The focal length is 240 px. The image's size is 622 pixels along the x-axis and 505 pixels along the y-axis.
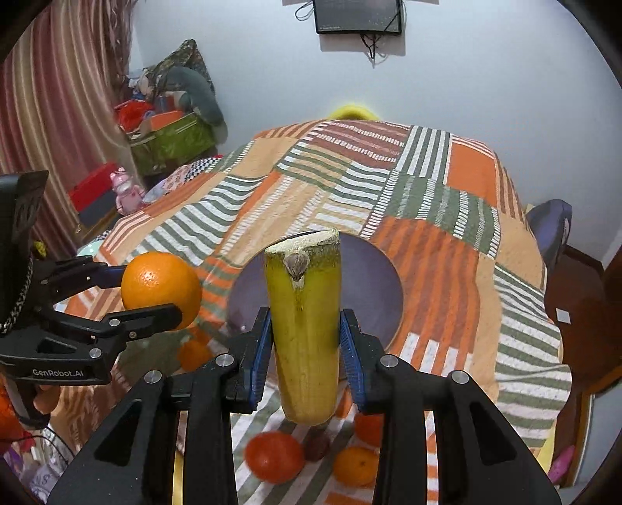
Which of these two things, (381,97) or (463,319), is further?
(381,97)

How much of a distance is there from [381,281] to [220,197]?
0.331 metres

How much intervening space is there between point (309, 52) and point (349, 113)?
0.405 m

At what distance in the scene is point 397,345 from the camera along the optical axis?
0.703 ft

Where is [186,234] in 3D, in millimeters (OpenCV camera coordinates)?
(-202, -40, 376)

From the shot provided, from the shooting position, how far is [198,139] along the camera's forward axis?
1340 millimetres

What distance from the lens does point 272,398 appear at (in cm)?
19.2

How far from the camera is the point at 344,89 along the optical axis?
987 mm

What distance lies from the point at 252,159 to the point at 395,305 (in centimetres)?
42.1

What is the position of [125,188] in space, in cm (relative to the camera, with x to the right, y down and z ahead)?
(-71.6, -27.8, 74.2)

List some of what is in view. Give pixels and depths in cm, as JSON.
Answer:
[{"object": "red-orange tangerine", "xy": [274, 457], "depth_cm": 12.9}, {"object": "cloth-covered table", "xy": [428, 233], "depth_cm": 30.8}, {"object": "plate", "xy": [369, 288], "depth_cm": 25.4}]

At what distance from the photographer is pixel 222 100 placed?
1.262 meters

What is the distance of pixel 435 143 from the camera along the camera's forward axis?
0.442 meters

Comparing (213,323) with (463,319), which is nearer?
(463,319)

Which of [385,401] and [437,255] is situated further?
[437,255]

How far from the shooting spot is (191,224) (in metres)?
0.389

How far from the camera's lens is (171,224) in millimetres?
372

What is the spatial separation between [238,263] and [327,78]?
114.6cm
